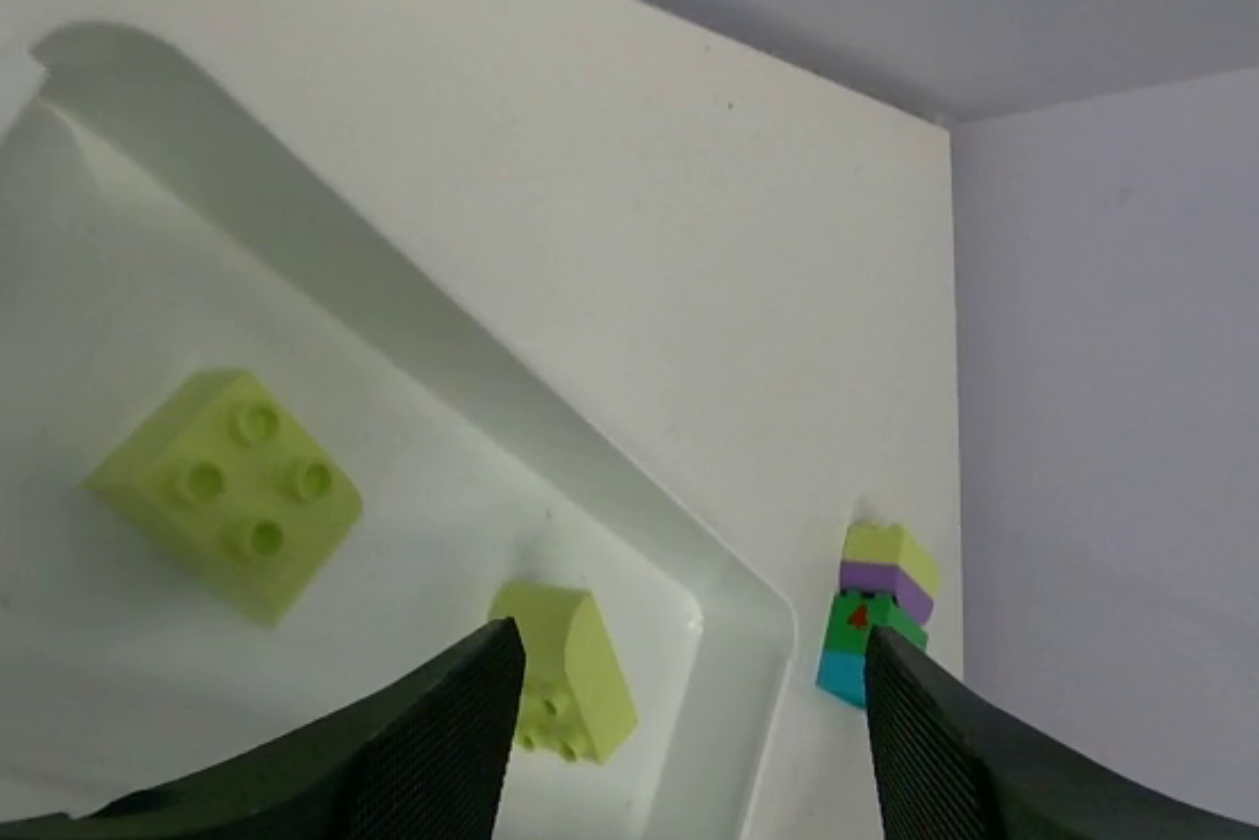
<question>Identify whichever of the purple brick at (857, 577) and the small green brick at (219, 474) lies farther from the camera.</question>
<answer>The purple brick.</answer>
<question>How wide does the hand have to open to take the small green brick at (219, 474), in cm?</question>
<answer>About 4.2 cm.</answer>
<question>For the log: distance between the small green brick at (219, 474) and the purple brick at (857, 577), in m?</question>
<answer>About 0.338 m.</answer>
